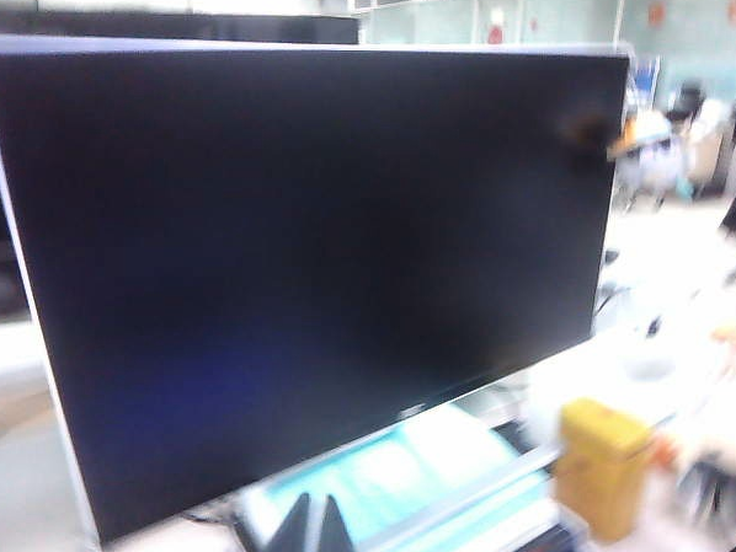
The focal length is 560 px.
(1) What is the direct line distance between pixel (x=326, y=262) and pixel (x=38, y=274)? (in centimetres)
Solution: 18.5 centimetres.
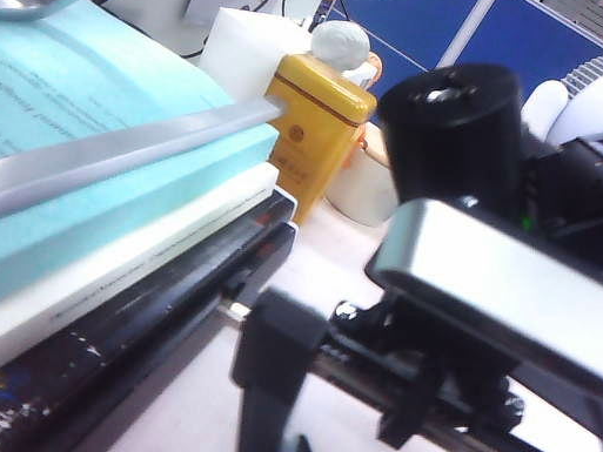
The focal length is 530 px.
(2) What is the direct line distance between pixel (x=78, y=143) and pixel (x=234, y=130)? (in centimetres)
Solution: 12.7 centimetres.
